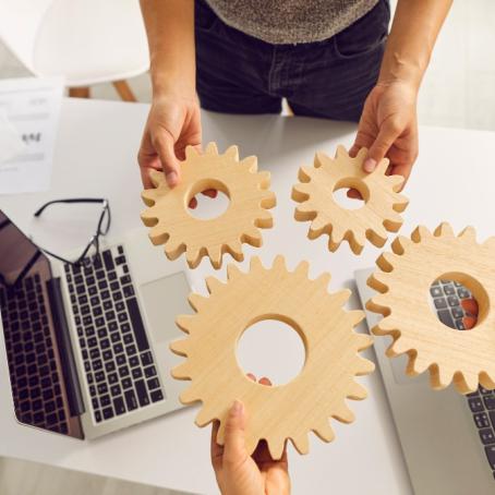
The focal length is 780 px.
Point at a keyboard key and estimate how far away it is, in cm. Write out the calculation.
Location: (137, 325)
Edges: (131, 298), (144, 350)
Span in pixels = √((144 - 131)² + (350 - 298)²) = 54 px
True span ≈ 8.9 cm
Distance from the camera = focal length × true span / span in pixels = 780 × 8.9 / 54 = 128.6 cm
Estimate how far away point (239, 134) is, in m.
1.405
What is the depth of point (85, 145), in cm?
144.7
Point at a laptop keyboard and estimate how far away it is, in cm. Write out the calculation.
Location: (112, 337)
Edges: (95, 256), (128, 411)
Span in pixels = √((128 - 95)² + (411 - 256)²) = 158 px
True span ≈ 26.1 cm
Distance from the camera = focal length × true span / span in pixels = 780 × 26.1 / 158 = 128.8 cm
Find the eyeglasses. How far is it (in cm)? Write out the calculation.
Location: (98, 231)
Edges: (59, 258), (104, 198)
Span in pixels = √((104 - 59)² + (258 - 198)²) = 75 px
True span ≈ 13.2 cm
Distance from the camera = focal length × true span / span in pixels = 780 × 13.2 / 75 = 137.3 cm
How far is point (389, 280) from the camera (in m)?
1.001
